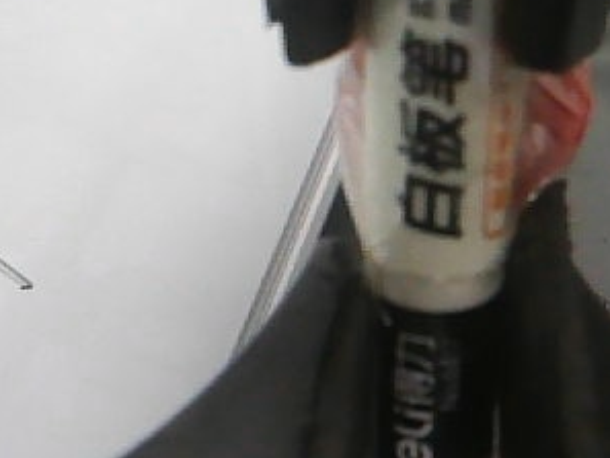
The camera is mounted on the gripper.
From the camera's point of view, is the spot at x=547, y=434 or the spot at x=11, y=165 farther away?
spot at x=11, y=165
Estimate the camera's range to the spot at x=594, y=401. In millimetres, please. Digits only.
84
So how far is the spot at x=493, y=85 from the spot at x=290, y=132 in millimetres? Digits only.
344
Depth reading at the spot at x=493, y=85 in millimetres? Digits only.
90
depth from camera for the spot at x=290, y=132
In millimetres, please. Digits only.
431
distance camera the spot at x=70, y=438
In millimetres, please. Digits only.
377
